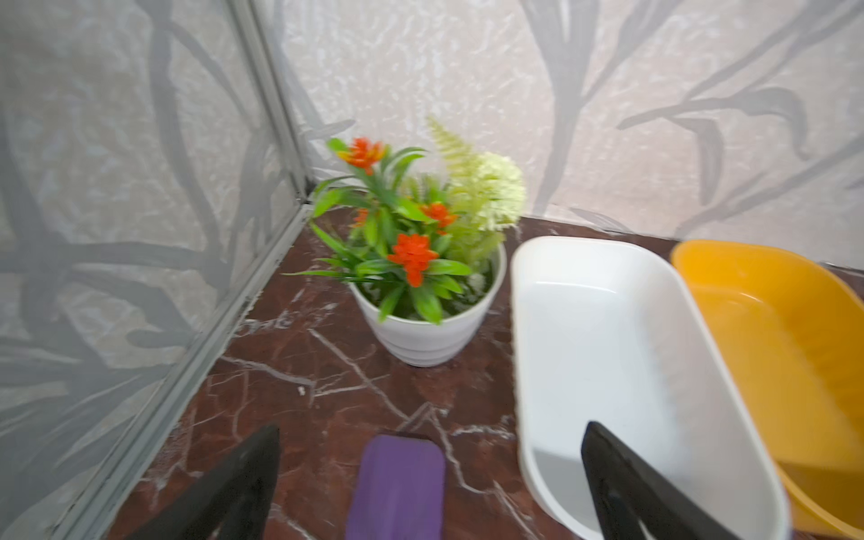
The end effector points straight at the purple scoop at (397, 486) after shifting 2cm left and 16cm down.
In the gripper's forward direction, the gap from the tips to the flower pot at (428, 336) measures 12cm.
Ignoring sideways offset, the purple scoop at (397, 486) is ahead of the fingertips along the tool axis by 8cm.
